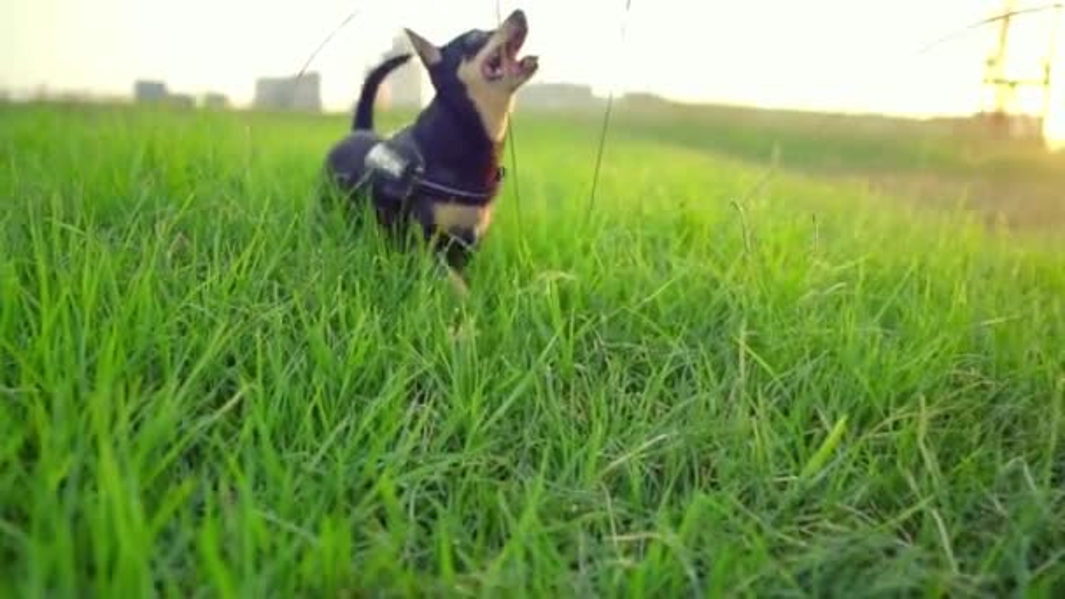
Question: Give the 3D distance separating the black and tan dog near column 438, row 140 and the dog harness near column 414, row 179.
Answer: Estimated: 0.05 m.

